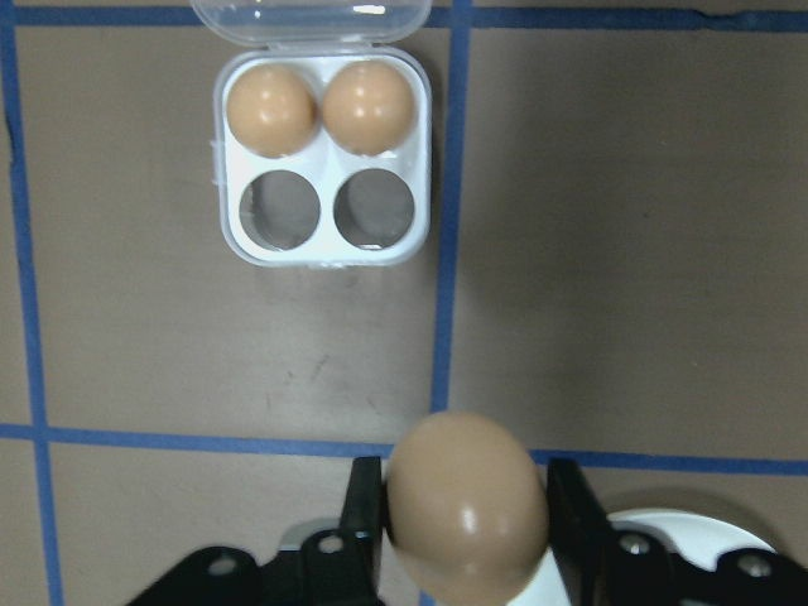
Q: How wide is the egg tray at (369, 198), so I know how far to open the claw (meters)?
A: 0.103
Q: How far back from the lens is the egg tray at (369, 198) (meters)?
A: 0.306
